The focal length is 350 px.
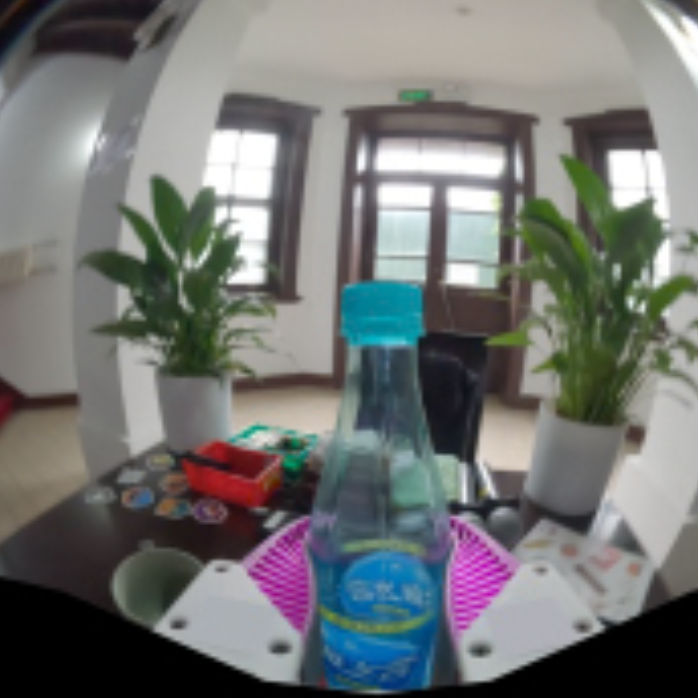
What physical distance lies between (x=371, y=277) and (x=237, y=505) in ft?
11.291

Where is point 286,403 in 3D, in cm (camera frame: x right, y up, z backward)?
(-57.3, -48.7, -314.6)

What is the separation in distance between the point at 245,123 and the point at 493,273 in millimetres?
3056

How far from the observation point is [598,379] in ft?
1.378

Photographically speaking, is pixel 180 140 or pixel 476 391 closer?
pixel 476 391

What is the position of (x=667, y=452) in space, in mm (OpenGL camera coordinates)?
(1169, -364, -854)

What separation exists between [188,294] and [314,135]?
136.09 inches

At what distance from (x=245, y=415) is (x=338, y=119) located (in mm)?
3025

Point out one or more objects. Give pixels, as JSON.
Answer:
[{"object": "desk", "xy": [87, 537]}, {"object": "capped water bottle", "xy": [379, 489]}]

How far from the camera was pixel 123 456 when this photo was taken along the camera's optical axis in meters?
1.178

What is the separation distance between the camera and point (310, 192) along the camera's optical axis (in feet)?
11.002

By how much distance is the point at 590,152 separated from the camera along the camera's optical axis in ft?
7.837

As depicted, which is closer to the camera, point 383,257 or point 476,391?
point 476,391

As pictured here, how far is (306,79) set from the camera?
294.6 centimetres

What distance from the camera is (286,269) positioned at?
3499 millimetres

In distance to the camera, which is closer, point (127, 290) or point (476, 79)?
point (127, 290)

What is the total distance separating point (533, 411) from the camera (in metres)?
2.953

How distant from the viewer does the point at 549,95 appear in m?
2.376
